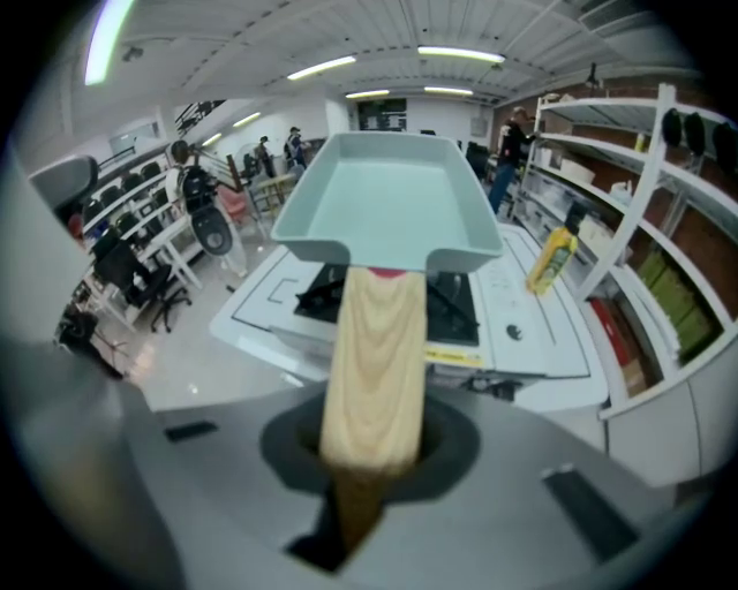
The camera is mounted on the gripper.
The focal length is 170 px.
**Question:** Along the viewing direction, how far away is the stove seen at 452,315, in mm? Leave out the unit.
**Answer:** 183

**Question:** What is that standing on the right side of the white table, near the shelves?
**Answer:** It's a yellow bottle with a dark cap.

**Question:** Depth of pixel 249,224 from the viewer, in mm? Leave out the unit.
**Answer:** 2876

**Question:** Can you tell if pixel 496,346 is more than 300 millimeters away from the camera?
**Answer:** no

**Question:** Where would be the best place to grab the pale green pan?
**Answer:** By its wooden handle.

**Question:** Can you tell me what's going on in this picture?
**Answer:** A fisheye view from a gripper shows it holding a pale green pan by its wooden handle in a busy workshop-like room with shelves, desks and a few people.

